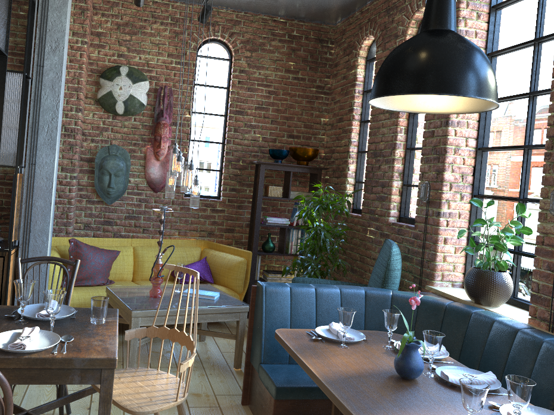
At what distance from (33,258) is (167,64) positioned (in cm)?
311

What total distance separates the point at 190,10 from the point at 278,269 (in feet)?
9.93

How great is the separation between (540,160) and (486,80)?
1570 mm

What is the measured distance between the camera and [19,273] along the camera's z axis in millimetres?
2939

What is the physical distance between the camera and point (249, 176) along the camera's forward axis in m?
5.86

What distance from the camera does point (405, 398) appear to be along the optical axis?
7.13 feet

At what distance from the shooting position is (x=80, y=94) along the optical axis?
16.1 feet

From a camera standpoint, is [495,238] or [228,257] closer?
[495,238]

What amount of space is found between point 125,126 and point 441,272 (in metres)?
3.42

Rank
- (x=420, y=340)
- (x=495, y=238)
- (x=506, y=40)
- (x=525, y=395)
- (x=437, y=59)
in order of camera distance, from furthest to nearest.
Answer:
(x=506, y=40) → (x=495, y=238) → (x=420, y=340) → (x=437, y=59) → (x=525, y=395)

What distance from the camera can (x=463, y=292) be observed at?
3778mm

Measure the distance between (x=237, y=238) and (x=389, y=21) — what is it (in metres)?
2.72

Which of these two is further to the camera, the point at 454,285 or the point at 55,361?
the point at 454,285

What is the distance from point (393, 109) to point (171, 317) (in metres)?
2.20

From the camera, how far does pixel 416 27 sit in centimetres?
450

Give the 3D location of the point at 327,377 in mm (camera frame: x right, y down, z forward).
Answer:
(214, 728, 2302)

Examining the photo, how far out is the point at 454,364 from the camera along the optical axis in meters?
2.67

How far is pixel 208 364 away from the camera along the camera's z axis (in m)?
4.14

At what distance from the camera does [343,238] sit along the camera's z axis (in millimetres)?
4896

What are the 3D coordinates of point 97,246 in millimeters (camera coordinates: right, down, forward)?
(-1749, 383, 5035)

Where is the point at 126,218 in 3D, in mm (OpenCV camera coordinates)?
(-1599, 119, 5490)

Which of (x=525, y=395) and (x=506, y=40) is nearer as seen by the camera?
(x=525, y=395)

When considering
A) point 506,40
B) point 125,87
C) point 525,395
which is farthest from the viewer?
point 125,87
